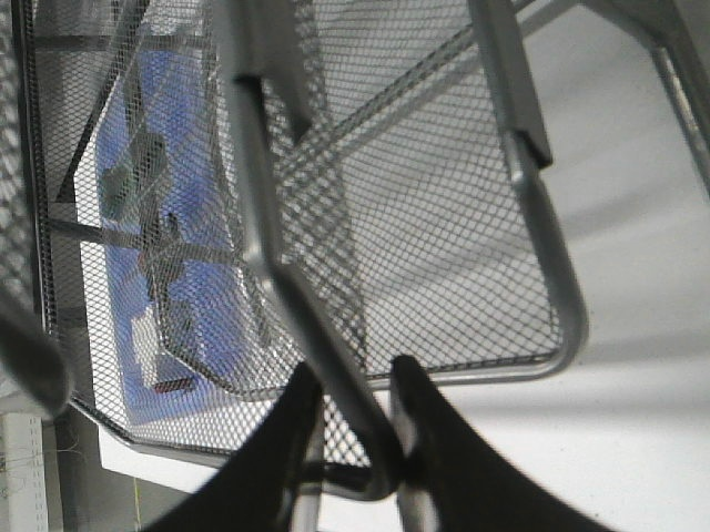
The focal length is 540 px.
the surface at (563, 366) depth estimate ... 0.14 m
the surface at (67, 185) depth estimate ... 0.29 m
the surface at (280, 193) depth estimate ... 0.07 m
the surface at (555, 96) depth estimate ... 0.19 m
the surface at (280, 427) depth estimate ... 0.09 m
